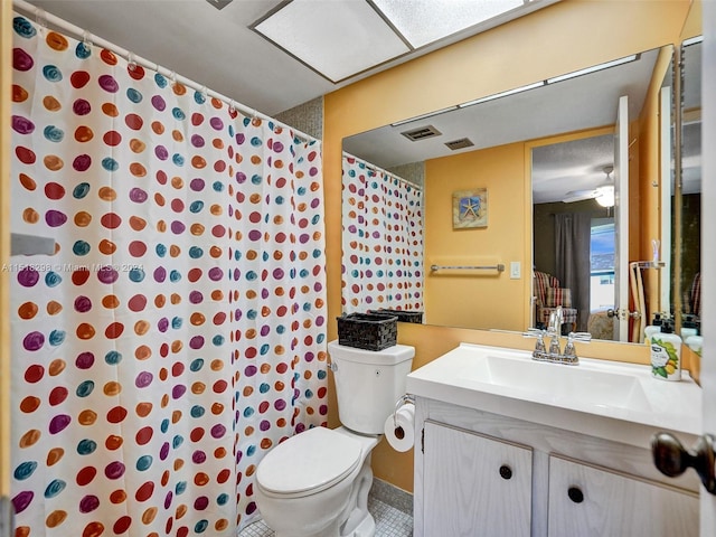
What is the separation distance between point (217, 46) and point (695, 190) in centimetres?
191

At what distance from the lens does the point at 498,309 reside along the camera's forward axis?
1478 millimetres

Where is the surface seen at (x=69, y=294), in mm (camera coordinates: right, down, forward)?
(-957, 87, 1135)

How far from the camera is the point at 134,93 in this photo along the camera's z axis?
4.13 feet

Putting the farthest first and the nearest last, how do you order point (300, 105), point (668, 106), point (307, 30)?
point (300, 105), point (307, 30), point (668, 106)

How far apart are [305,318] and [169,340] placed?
0.74 metres

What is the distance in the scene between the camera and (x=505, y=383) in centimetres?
129

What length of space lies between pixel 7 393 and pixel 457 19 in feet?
5.62

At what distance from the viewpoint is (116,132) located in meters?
1.20

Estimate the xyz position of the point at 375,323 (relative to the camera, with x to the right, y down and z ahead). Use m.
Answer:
(0.08, 0.26, 1.61)

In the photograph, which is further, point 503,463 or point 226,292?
point 226,292

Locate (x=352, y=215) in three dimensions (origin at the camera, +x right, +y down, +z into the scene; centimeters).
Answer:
(-3, -30, 195)

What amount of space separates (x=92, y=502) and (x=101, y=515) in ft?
0.19

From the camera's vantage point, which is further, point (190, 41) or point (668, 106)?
point (190, 41)

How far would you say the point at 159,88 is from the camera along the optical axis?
1.32 m

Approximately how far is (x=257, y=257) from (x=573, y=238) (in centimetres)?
140

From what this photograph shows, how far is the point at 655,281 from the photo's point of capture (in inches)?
45.7

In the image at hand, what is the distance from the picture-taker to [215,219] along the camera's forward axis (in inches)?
58.7

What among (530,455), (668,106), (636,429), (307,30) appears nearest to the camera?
(636,429)

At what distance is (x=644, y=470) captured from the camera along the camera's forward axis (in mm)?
805

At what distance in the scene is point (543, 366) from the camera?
1235 millimetres

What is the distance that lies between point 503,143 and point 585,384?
996 millimetres

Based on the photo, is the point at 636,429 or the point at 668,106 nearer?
the point at 636,429
